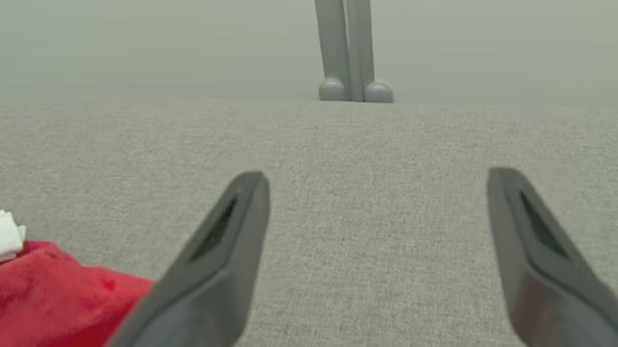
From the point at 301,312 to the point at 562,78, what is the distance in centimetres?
55.5

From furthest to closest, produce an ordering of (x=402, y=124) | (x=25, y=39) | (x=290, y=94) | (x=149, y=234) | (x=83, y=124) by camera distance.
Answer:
(x=25, y=39) → (x=290, y=94) → (x=83, y=124) → (x=402, y=124) → (x=149, y=234)

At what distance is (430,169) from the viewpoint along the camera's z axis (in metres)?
0.375

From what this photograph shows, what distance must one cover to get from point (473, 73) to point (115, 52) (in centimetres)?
53.5

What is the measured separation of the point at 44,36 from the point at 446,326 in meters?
0.825

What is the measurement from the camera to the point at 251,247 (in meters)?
0.098

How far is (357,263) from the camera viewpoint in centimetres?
31.1

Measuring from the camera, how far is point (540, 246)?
8.6 cm

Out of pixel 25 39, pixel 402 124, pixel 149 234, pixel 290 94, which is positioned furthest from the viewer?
pixel 25 39

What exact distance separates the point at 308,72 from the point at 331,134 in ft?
1.268

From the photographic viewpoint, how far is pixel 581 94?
689 millimetres

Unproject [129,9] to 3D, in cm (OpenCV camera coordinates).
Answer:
(-25.7, -23.8, 81.4)

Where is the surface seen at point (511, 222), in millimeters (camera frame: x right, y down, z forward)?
(35, 8, 92)

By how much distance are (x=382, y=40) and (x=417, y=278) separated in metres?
0.495

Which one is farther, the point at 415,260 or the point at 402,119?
the point at 402,119

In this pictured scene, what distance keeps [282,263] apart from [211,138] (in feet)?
0.533

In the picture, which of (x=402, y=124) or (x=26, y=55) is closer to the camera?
(x=402, y=124)

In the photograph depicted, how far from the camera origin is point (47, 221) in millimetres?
379

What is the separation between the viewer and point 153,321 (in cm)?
7.9

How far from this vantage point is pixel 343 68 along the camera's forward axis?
0.779 meters

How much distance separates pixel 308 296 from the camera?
0.297 metres

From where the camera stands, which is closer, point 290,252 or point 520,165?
point 290,252

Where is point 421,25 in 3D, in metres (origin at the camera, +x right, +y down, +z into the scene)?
(0.148, -0.193, 0.701)
